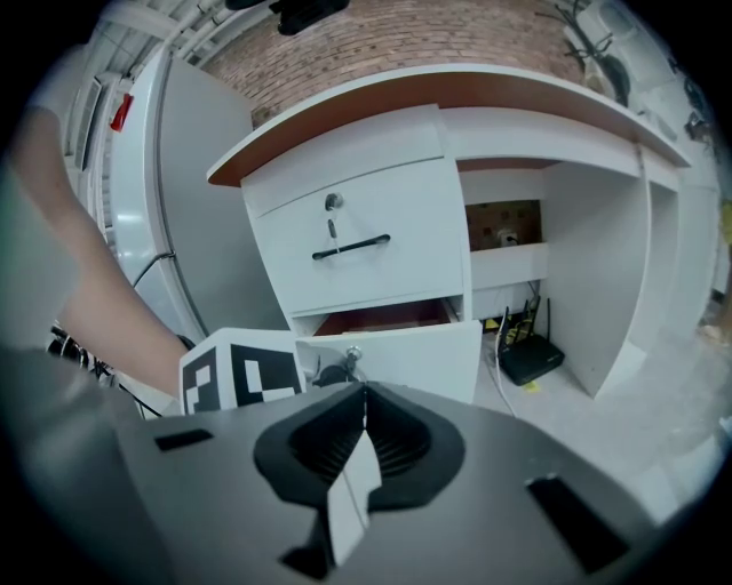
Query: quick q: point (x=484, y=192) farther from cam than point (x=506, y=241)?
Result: No.
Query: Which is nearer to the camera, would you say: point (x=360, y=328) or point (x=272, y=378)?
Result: point (x=272, y=378)
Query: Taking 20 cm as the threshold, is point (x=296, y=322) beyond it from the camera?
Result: Yes.
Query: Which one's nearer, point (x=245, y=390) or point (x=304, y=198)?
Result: point (x=245, y=390)
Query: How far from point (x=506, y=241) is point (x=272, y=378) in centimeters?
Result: 92.6
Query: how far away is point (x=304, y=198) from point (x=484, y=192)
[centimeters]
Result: 61.5
